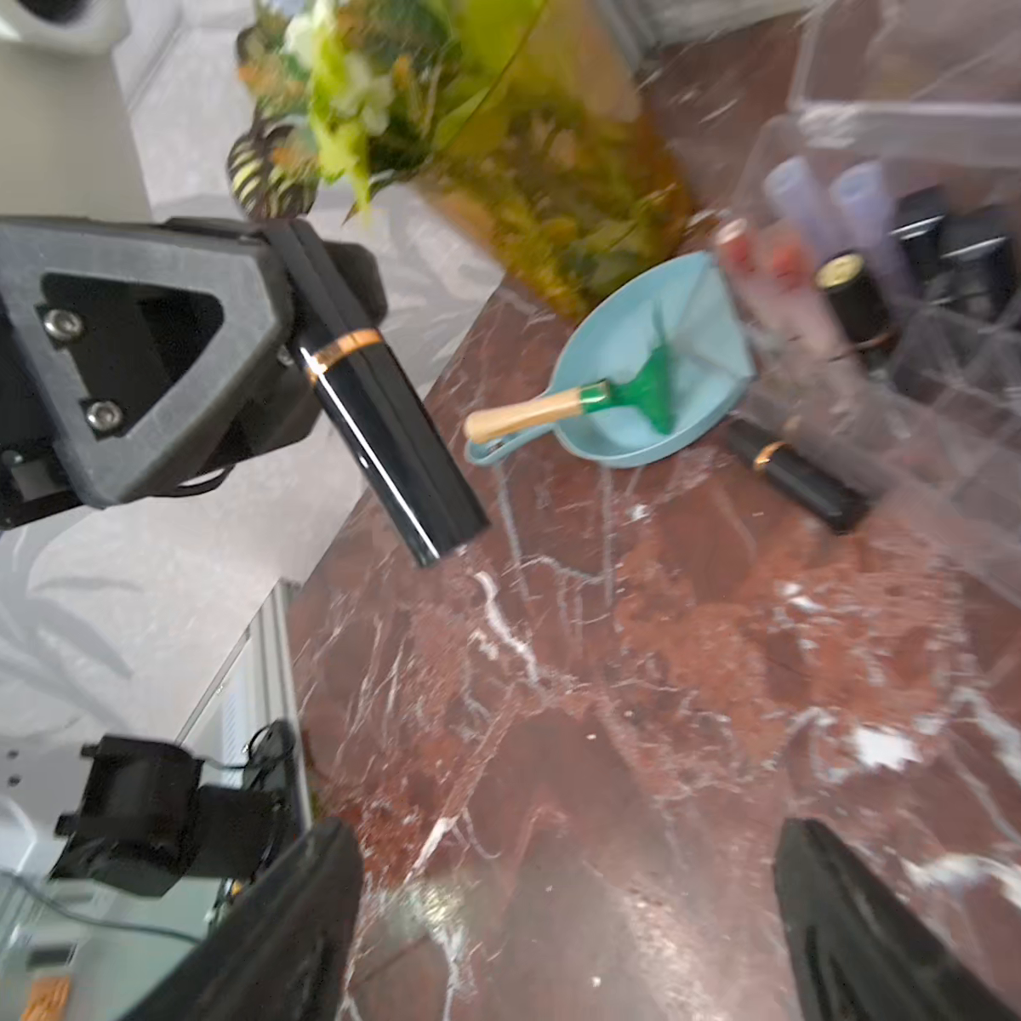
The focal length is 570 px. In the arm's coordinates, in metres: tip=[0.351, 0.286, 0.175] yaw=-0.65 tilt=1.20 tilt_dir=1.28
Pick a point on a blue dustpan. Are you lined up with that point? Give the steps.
Blue dustpan: pixel (613, 437)
Spot straight below the gripper: (887, 892)
Error right in the picture ≈ -0.101 m
Error up in the picture ≈ 0.247 m
Picture right, in the arm's axes = (cos(yaw), sin(yaw)) = (cos(-0.65), sin(-0.65)) = (0.796, -0.605)
Picture up, in the arm's axes = (-sin(yaw), cos(yaw)) = (0.605, 0.796)
Move = error right × picture right + error up × picture up = -0.101 × (0.796, -0.605) + 0.247 × (0.605, 0.796) = (0.069, 0.258) m
New position = tip + move = (0.351, 0.286) + (0.069, 0.258) = (0.420, 0.544) m
Distance to move = √(0.069² + 0.258²) = 0.267 m
Lined up (within 0.02 m)? 0.267 ≥ 0.02, so no
